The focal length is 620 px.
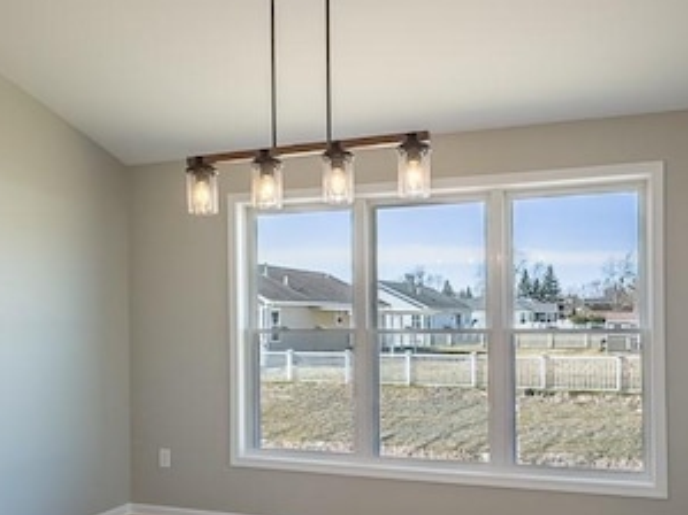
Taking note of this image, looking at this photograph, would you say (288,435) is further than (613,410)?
Yes

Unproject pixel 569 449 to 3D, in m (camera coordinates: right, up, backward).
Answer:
(1.32, -1.13, -3.41)

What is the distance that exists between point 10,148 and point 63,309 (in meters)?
0.98

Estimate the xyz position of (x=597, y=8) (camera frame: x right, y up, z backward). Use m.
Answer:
(1.11, 1.07, -2.70)

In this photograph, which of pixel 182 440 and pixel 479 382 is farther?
pixel 182 440

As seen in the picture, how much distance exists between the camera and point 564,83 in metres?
3.17

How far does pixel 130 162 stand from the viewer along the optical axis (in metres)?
4.62

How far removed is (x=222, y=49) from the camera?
3337 mm

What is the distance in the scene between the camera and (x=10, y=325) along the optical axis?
12.6 ft

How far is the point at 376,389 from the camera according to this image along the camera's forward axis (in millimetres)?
3953

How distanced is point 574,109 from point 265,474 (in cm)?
293

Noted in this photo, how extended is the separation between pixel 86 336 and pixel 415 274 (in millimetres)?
2186

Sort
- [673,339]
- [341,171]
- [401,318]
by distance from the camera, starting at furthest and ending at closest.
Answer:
[401,318] → [673,339] → [341,171]

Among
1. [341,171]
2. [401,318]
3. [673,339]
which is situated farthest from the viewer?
[401,318]

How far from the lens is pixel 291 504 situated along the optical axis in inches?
156

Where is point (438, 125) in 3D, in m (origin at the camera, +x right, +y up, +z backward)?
(0.57, 0.75, -3.68)

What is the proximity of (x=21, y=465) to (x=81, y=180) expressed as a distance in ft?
5.89

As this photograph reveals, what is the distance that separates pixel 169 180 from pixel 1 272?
3.90ft

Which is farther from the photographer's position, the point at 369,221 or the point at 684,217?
the point at 369,221

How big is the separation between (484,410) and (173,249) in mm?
2368

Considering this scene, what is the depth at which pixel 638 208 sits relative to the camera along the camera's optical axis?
11.1 ft

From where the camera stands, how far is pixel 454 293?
3.77 meters

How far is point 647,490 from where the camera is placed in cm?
310
